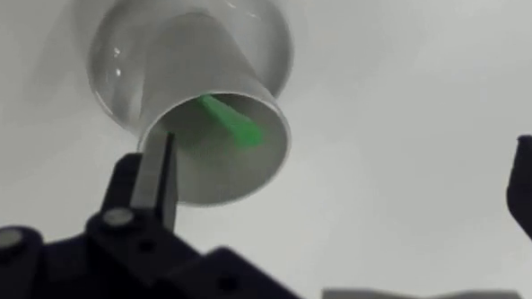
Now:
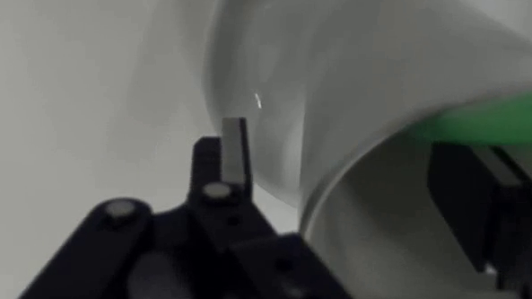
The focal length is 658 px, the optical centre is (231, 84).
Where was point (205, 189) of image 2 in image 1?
on the gripper
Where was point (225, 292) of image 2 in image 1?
on the gripper
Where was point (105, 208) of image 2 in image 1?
on the gripper
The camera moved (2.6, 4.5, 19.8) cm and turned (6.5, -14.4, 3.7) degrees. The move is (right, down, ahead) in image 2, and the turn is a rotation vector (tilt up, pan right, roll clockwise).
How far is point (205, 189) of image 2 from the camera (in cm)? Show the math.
Match in image 1: it moves with the camera, so can't triangulate
Estimated depth ≈ 12.7 cm
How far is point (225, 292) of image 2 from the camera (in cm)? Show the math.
Match in image 1: it moves with the camera, so can't triangulate
Estimated depth ≈ 11.1 cm
